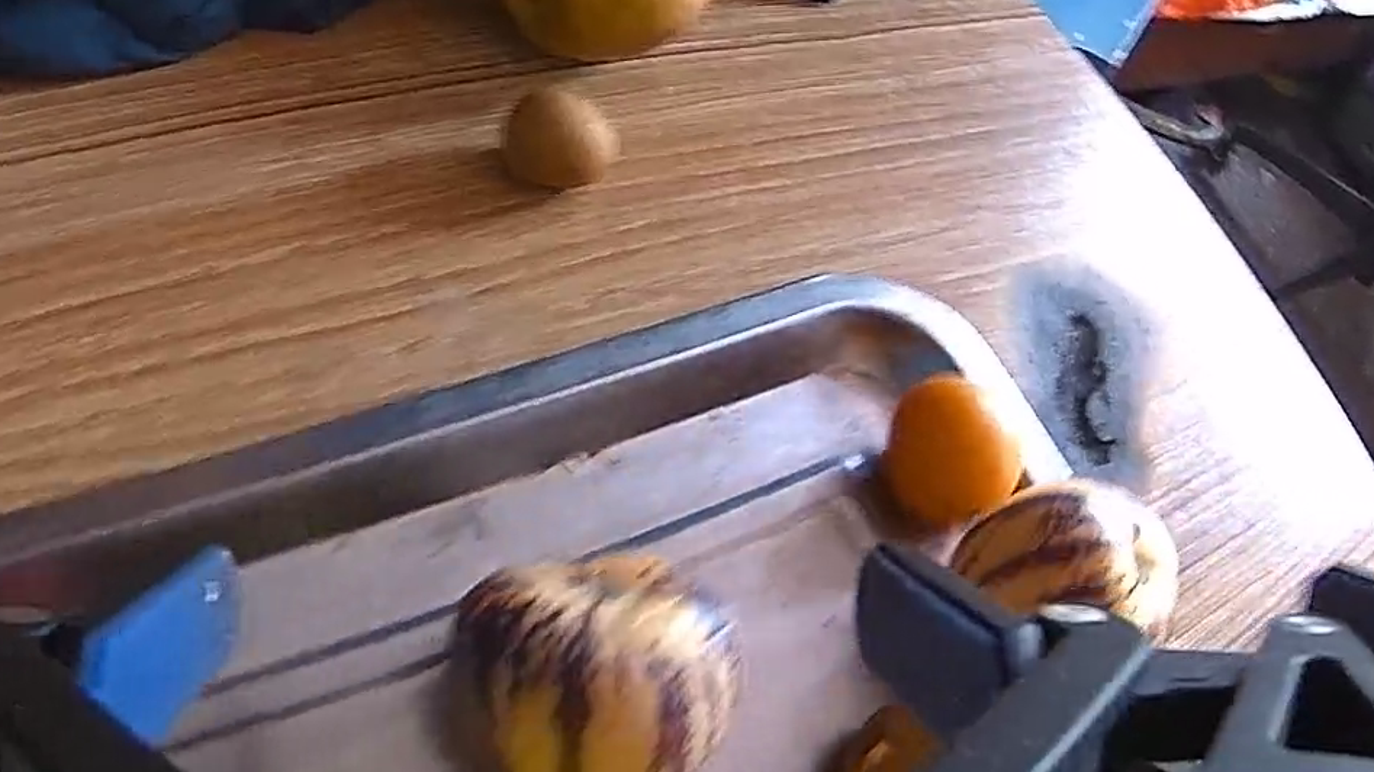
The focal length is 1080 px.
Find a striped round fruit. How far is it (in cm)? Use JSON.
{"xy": [597, 674], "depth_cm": 16.9}
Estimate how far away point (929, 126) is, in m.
0.338
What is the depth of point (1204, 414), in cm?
28.7
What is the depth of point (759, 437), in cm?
25.6
